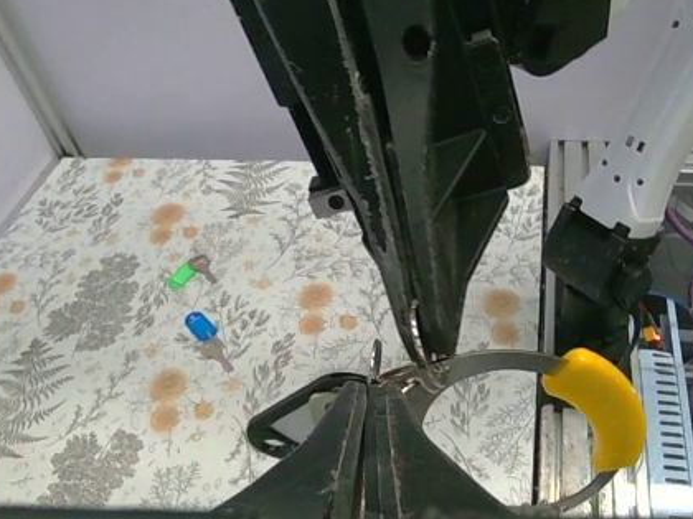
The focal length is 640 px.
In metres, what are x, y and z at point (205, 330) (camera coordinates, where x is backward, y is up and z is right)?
(-0.697, -0.077, -0.152)

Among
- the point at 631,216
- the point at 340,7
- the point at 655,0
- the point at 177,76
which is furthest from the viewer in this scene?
the point at 177,76

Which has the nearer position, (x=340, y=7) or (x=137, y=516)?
(x=137, y=516)

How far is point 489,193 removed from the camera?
0.698ft

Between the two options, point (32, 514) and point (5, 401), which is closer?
point (32, 514)

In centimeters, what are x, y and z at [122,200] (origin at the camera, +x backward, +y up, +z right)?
(-90.0, 7.9, -30.4)

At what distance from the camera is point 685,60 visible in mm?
461

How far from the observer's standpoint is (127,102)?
0.97 meters

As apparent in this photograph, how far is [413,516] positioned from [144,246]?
79.7 centimetres

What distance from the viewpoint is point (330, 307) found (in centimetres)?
70.2

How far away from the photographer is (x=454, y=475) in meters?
0.09

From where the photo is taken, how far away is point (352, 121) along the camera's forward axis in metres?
0.18

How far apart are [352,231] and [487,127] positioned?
0.58m

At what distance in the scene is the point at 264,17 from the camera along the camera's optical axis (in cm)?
18.2

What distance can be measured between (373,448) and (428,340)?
63mm

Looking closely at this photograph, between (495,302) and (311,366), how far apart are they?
0.21 metres

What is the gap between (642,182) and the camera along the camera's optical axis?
498 mm

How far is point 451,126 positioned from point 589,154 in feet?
2.28

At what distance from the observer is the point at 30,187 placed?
961mm

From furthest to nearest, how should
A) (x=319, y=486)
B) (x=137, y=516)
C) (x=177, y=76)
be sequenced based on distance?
(x=177, y=76), (x=319, y=486), (x=137, y=516)

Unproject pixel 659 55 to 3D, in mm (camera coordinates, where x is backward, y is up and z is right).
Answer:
(-481, 153, 234)

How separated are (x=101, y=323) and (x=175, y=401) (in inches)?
6.18

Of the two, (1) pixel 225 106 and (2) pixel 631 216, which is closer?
(2) pixel 631 216
